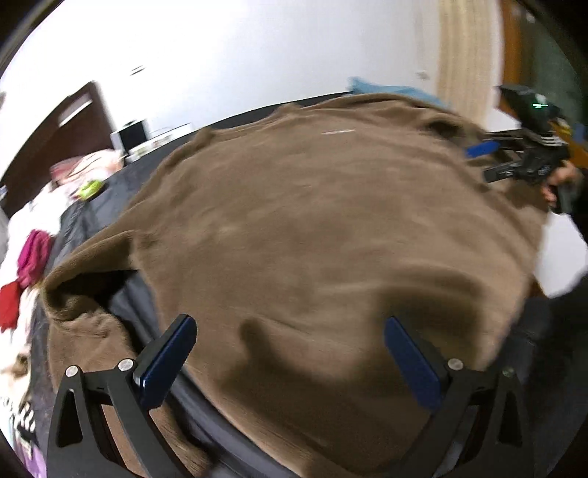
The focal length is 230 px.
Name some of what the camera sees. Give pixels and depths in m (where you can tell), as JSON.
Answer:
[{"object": "brown fleece sweater", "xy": [312, 228], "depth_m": 0.213}, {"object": "dark bed cover", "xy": [92, 224]}]

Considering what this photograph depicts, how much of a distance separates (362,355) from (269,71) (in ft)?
3.92

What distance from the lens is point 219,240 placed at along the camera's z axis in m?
0.21

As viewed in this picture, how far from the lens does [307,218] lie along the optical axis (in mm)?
223

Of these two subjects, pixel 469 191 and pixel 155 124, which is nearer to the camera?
pixel 469 191

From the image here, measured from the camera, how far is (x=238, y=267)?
0.628ft

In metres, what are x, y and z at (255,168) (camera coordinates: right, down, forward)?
(-0.048, -0.118, 0.303)

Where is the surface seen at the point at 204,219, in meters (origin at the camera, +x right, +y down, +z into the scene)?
(-0.095, -0.036, 0.240)

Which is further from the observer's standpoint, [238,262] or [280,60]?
[280,60]

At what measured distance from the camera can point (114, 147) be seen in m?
0.85

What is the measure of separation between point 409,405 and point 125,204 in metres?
0.47

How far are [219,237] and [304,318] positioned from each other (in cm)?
11.9

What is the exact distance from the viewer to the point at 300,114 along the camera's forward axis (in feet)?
1.46

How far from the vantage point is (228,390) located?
125mm

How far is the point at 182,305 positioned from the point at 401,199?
24.7 centimetres

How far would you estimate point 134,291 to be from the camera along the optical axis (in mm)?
194

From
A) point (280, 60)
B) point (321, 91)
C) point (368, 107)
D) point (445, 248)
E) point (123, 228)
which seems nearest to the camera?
point (445, 248)

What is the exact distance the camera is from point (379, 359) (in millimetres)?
125
